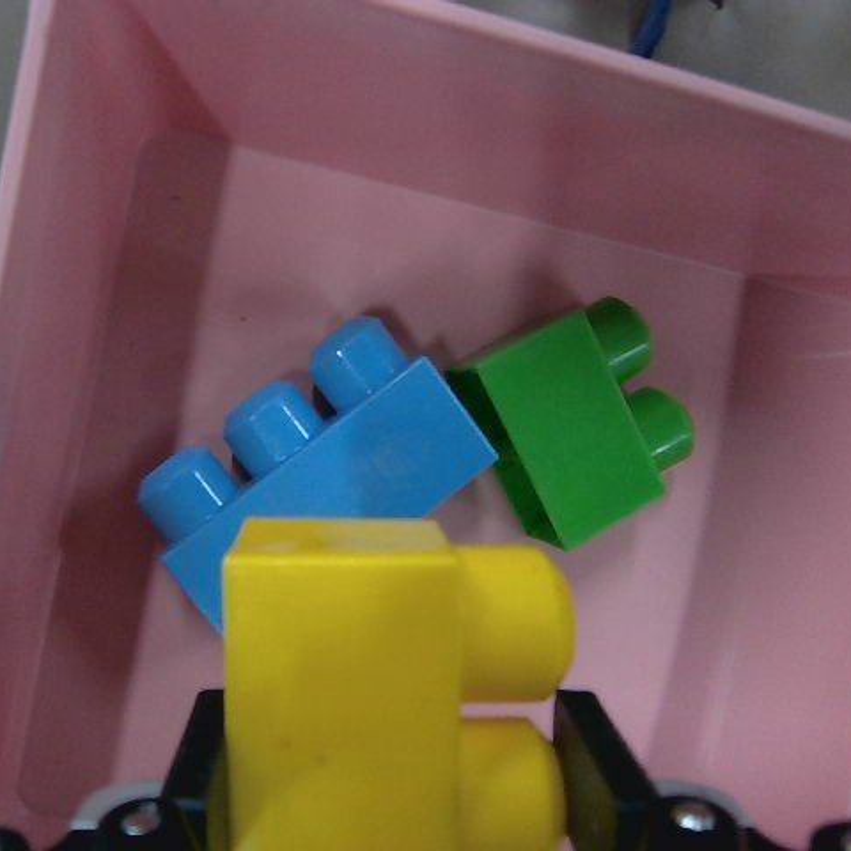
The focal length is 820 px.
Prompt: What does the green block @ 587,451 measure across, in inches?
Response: Just about 2.2 inches.

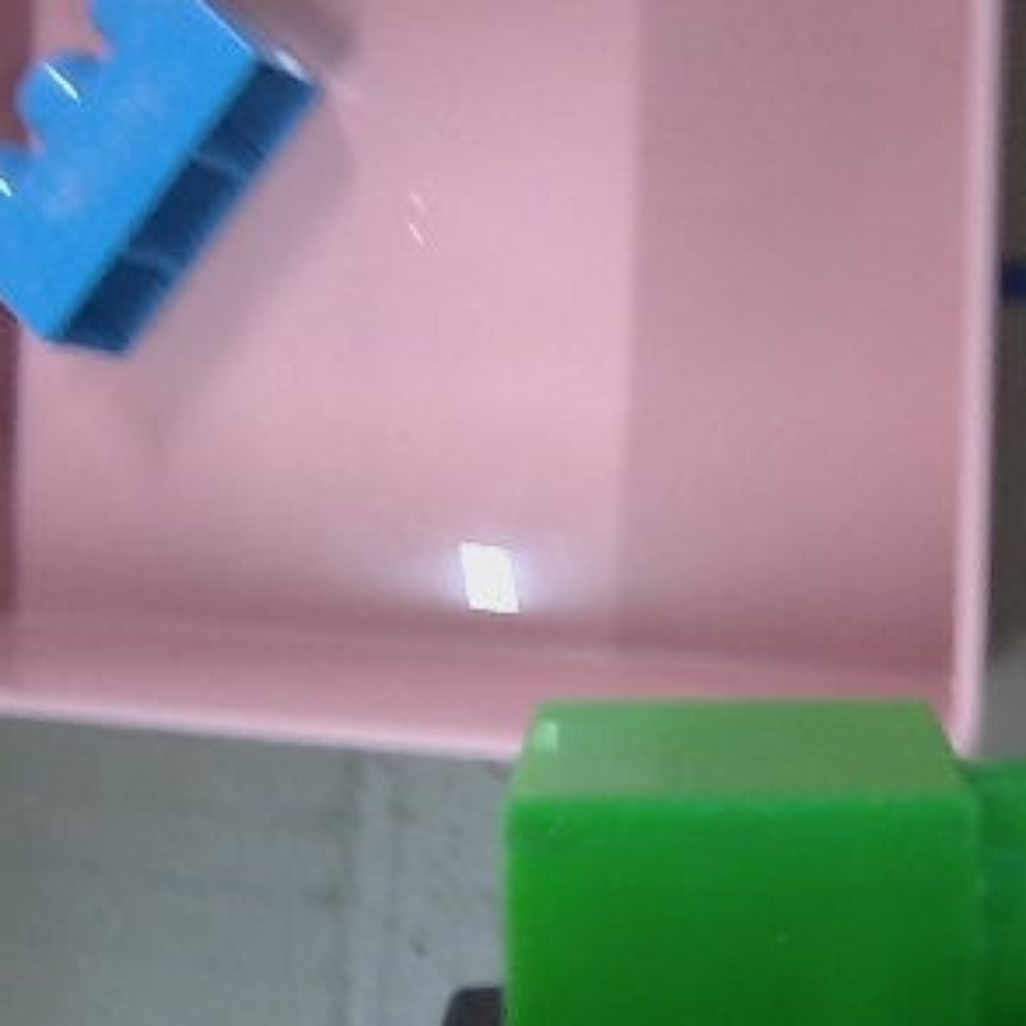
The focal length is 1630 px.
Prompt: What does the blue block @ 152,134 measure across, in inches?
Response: Just about 2.4 inches.

